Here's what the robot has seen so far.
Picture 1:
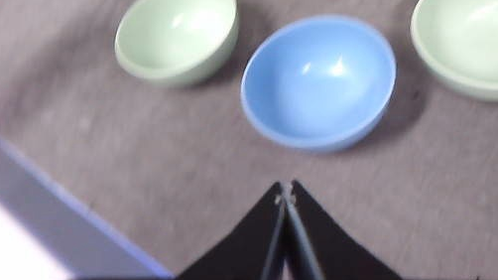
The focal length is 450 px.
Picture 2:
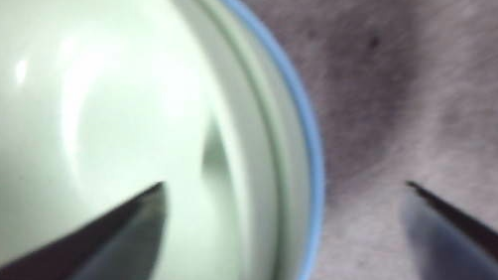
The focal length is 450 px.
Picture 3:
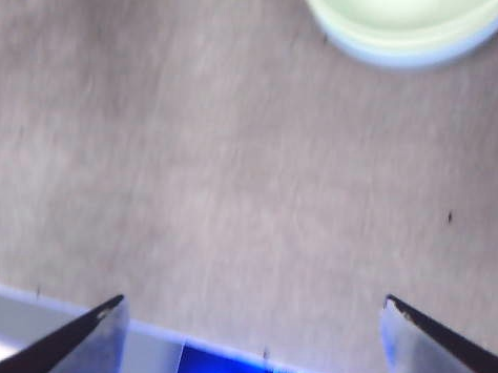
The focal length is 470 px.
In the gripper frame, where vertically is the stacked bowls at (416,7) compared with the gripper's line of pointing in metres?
A correction of 0.088m up.
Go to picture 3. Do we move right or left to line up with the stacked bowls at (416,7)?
right
